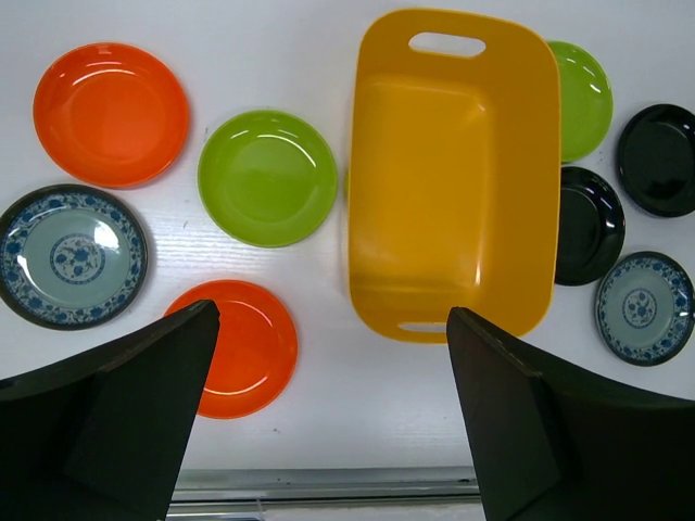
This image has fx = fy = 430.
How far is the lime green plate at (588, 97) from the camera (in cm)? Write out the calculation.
Actual span ≈ 13.2 cm
Opposite edges: (577, 47), (589, 152)
Span in pixels = √((589 − 577)² + (152 − 47)²) = 106 px
Distance from the camera = focal length × actual span ÷ span in pixels = 430 × 13.2 ÷ 106 = 53.5 cm
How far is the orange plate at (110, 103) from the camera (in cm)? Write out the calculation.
Actual span ≈ 14.9 cm
Opposite edges: (57, 61), (164, 168)
Span in pixels = √((164 − 57)² + (168 − 61)²) = 151 px
Distance from the camera = focal length × actual span ÷ span in pixels = 430 × 14.9 ÷ 151 = 42.4 cm
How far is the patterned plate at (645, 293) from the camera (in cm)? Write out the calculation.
Actual span ≈ 14.9 cm
Opposite edges: (644, 252), (644, 365)
Span in pixels = 365 − 252 = 113 px
Distance from the camera = focal length × actual span ÷ span in pixels = 430 × 14.9 ÷ 113 = 56.7 cm
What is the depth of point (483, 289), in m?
0.52
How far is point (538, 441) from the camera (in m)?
0.08
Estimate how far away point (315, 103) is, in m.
0.49
